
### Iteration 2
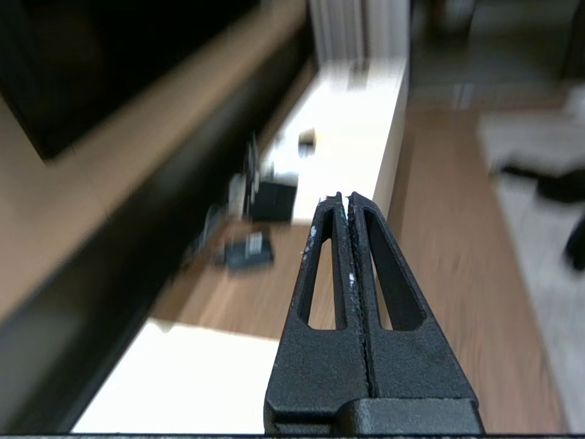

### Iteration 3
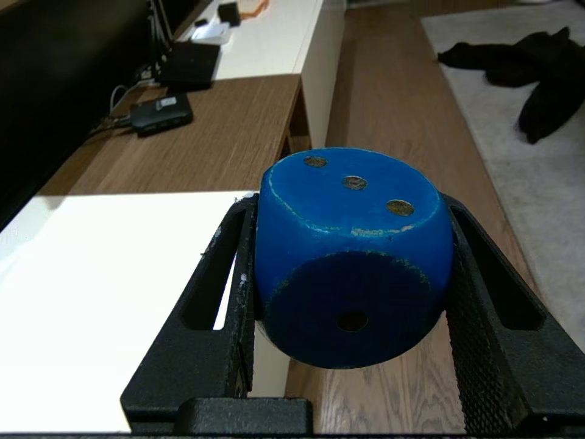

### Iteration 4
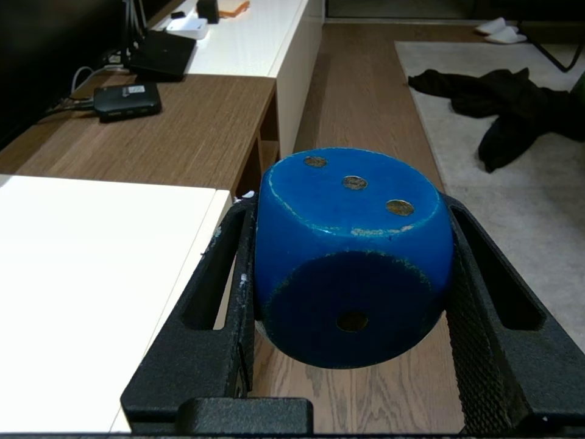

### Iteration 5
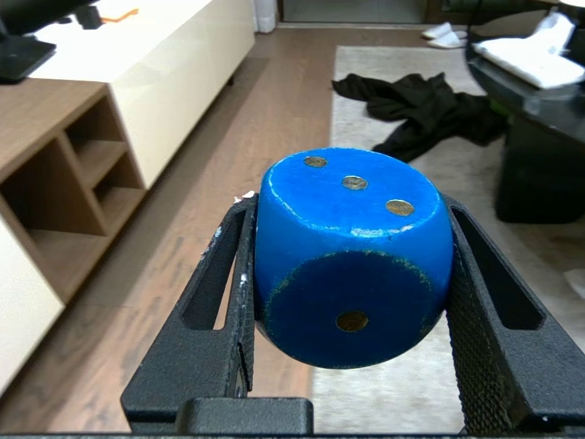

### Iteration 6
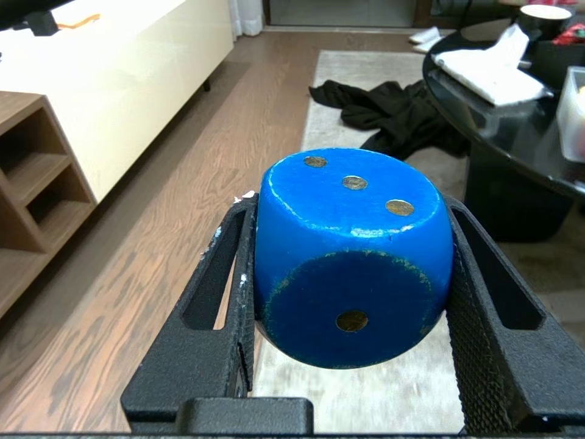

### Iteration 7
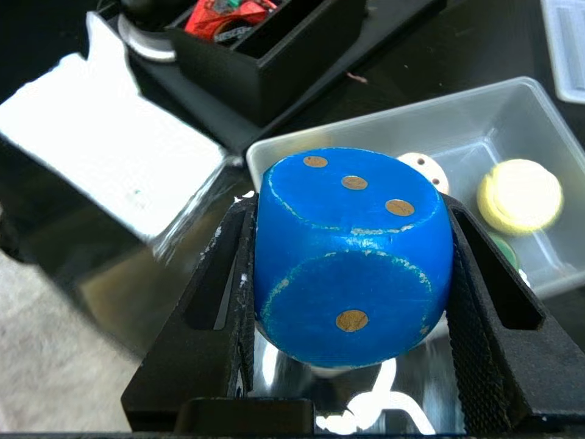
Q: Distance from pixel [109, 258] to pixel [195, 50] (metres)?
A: Approx. 0.20 metres.
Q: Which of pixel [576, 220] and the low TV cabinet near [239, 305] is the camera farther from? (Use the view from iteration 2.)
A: Pixel [576, 220].
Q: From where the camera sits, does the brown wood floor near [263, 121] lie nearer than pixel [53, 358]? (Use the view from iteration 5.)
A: No.
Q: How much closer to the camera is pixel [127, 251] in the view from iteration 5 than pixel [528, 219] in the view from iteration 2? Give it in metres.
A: 0.41 metres.
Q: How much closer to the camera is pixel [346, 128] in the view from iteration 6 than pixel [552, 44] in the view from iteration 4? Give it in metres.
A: 0.57 metres.
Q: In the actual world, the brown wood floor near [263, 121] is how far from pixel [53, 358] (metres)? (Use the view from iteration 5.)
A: Approx. 1.05 metres.
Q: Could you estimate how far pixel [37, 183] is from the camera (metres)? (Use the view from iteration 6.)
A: Approx. 0.85 metres.
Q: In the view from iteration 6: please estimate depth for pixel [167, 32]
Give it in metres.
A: Approx. 1.29 metres.
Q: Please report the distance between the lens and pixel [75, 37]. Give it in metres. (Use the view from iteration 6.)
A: Approx. 1.04 metres.
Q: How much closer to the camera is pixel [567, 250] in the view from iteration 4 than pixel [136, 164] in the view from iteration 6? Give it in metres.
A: 0.38 metres.
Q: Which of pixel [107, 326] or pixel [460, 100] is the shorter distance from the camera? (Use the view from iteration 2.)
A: Pixel [107, 326].
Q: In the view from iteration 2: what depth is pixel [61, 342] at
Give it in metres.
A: Approx. 0.70 metres.
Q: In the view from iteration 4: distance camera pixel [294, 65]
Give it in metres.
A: Approx. 1.04 metres.
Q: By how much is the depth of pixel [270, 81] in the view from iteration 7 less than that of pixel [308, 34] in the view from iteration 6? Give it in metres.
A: 1.97 metres.
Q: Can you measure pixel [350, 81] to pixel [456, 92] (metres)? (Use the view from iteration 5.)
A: Approx. 0.43 metres.
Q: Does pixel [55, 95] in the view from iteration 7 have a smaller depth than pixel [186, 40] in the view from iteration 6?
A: Yes.
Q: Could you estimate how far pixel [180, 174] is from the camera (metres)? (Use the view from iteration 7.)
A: Approx. 0.38 metres.
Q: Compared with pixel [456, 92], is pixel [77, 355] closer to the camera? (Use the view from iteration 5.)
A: Yes.
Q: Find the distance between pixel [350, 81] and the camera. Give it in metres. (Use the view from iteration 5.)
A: Approx. 1.69 metres.
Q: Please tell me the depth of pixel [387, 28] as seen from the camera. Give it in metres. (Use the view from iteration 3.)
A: Approx. 2.01 metres.
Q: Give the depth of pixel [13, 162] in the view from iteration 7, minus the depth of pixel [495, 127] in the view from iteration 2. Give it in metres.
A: -1.68 metres.
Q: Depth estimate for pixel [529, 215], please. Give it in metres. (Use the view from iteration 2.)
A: Approx. 1.49 metres.
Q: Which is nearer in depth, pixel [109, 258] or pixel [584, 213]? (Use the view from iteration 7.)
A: Pixel [584, 213].
